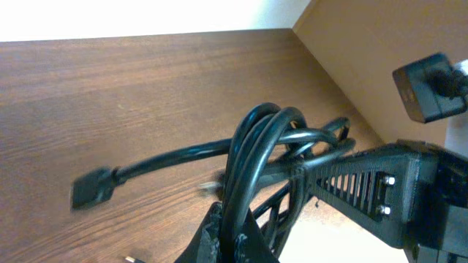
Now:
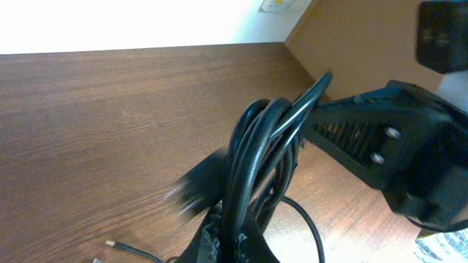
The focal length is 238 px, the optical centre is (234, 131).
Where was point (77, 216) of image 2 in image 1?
[67, 220]
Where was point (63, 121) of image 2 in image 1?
[52, 115]
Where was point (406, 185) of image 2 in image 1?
moved
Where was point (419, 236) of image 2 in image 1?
hidden
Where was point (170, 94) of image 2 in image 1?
[170, 85]
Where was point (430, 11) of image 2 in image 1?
moved
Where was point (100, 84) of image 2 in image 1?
[94, 74]
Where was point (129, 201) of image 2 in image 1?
[125, 202]
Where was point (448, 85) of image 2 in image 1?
moved
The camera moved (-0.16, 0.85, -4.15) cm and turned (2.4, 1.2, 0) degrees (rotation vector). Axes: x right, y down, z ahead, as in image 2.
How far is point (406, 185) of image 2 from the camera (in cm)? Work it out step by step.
In image 1: it moved, so can't triangulate
Estimated depth ≈ 15.5 cm
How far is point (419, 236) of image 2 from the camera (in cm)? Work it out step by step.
In image 1: hidden, so can't triangulate
Estimated depth ≈ 69.1 cm
